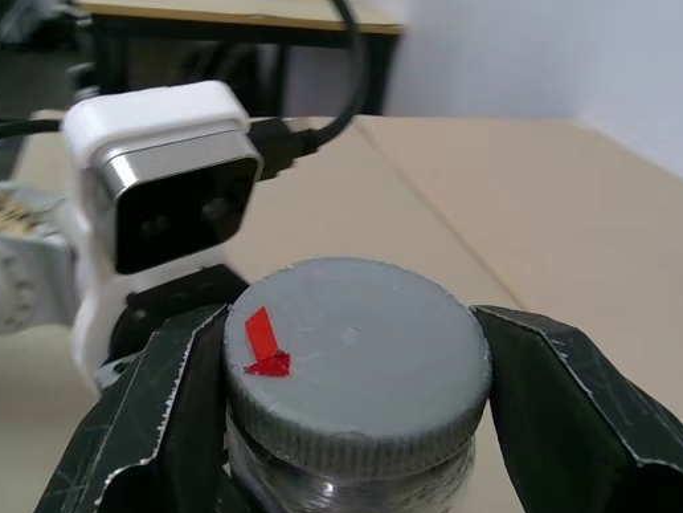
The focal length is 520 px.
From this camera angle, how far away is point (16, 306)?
8.13 inches

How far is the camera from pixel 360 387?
0.08 metres

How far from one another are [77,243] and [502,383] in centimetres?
12.5

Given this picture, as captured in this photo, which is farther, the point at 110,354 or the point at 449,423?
the point at 110,354

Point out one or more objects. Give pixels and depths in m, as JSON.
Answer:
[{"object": "lid", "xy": [358, 355], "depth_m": 0.086}]

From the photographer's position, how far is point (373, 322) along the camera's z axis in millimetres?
93

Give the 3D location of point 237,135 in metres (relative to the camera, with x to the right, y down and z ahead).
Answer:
(-0.028, -0.032, 0.139)

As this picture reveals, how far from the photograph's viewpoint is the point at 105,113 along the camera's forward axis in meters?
0.12

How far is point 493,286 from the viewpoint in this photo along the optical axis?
0.44m

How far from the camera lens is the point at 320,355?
0.09 metres

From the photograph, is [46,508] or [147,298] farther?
[147,298]

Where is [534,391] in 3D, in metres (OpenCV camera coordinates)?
(0.029, 0.020, 0.079)

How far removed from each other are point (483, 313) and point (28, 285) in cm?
18.9

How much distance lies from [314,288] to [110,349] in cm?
9.3

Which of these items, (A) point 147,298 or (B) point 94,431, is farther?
(A) point 147,298

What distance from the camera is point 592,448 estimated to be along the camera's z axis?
2.55 inches

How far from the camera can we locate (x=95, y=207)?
0.13 m
